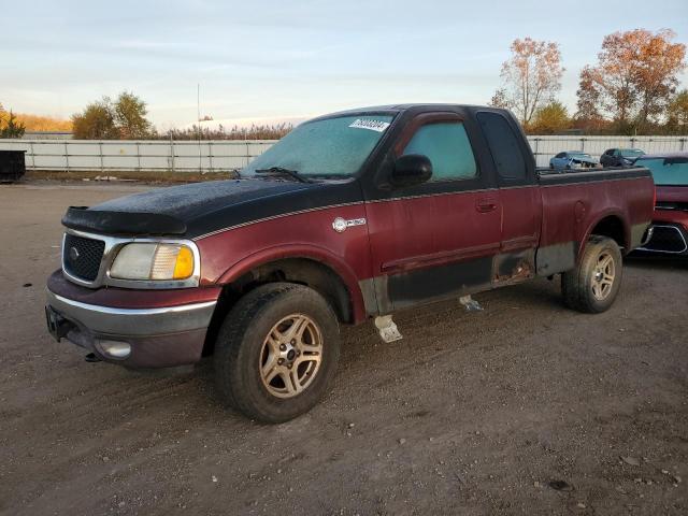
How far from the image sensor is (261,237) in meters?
3.28

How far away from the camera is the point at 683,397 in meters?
3.75

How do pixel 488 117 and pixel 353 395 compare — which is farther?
pixel 488 117

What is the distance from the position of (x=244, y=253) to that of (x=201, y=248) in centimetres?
25

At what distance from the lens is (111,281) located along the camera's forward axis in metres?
3.18

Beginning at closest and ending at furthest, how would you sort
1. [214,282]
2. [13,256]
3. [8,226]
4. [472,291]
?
1. [214,282]
2. [472,291]
3. [13,256]
4. [8,226]

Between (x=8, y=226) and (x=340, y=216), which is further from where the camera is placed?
(x=8, y=226)

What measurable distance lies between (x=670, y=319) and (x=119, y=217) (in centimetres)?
494

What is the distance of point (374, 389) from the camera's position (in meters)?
3.92

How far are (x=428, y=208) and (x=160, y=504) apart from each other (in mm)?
2492

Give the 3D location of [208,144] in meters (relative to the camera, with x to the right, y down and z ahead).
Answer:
(-8.23, -6.86, 34.69)

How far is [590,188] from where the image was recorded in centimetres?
532

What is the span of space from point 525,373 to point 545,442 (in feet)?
3.33

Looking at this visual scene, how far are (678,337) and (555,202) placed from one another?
157cm

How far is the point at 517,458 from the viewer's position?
9.91 feet

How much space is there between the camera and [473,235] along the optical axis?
4.32 m

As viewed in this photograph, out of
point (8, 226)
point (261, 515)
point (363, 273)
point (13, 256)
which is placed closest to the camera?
point (261, 515)

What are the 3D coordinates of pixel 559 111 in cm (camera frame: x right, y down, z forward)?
(2270, -1545, 6038)

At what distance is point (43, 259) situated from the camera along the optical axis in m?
8.47

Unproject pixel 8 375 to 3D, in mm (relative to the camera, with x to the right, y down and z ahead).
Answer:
(-2456, 860, 4191)

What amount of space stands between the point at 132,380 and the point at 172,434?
92cm

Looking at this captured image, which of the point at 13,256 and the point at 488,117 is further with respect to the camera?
the point at 13,256

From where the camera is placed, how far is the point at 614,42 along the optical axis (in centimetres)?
5244
